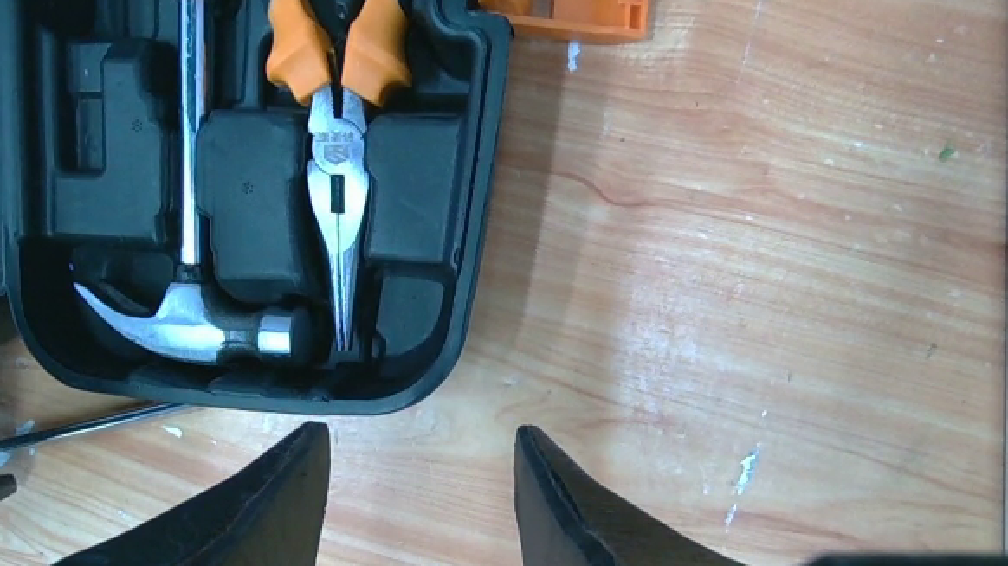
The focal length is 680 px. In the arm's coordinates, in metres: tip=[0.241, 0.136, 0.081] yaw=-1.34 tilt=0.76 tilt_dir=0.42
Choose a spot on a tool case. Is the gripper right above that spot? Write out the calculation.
Tool case: pixel (56, 38)
Spot straight below the gripper: (466, 387)
Gap right in the picture ≈ -0.119 m
Gap up in the picture ≈ 0.106 m
Picture right, in the arm's axes = (cos(yaw), sin(yaw)) = (cos(-1.34), sin(-1.34)) = (0.229, -0.973)
Picture up, in the arm's axes = (-sin(yaw), cos(yaw)) = (0.973, 0.229)
Move = gap right × picture right + gap up × picture up = -0.119 × (0.229, -0.973) + 0.106 × (0.973, 0.229) = (0.076, 0.140) m
Goal = tip + move = (0.241, 0.136) + (0.076, 0.140) = (0.317, 0.276) m
Distance to move = √(0.076² + 0.140²) = 0.159 m
Lined up (within 0.02 m)? 0.159 ≥ 0.02, so no
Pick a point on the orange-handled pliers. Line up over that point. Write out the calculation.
Orange-handled pliers: pixel (374, 64)
Spot straight below the gripper: (466, 387)
Gap right in the picture ≈ -0.020 m
Gap up in the picture ≈ 0.092 m
Picture right, in the arm's axes = (cos(yaw), sin(yaw)) = (cos(-1.34), sin(-1.34)) = (0.229, -0.973)
Picture up, in the arm's axes = (-sin(yaw), cos(yaw)) = (0.973, 0.229)
Move = gap right × picture right + gap up × picture up = -0.020 × (0.229, -0.973) + 0.092 × (0.973, 0.229) = (0.085, 0.041) m
Goal = tip + move = (0.241, 0.136) + (0.085, 0.041) = (0.326, 0.177) m
Distance to move = √(0.085² + 0.041²) = 0.094 m
Lined up before the move (within 0.02 m)? 0.094 ≥ 0.02, so no
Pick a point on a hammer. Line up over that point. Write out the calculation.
Hammer: pixel (194, 328)
Spot straight below the gripper: (466, 387)
Gap right in the picture ≈ -0.078 m
Gap up in the picture ≈ 0.020 m
Picture right, in the arm's axes = (cos(yaw), sin(yaw)) = (cos(-1.34), sin(-1.34)) = (0.229, -0.973)
Picture up, in the arm's axes = (-sin(yaw), cos(yaw)) = (0.973, 0.229)
Move = gap right × picture right + gap up × picture up = -0.078 × (0.229, -0.973) + 0.020 × (0.973, 0.229) = (0.002, 0.080) m
Goal = tip + move = (0.241, 0.136) + (0.002, 0.080) = (0.243, 0.216) m
Distance to move = √(0.002² + 0.080²) = 0.080 m
Lined up before the move (within 0.02 m)? 0.080 ≥ 0.02, so no
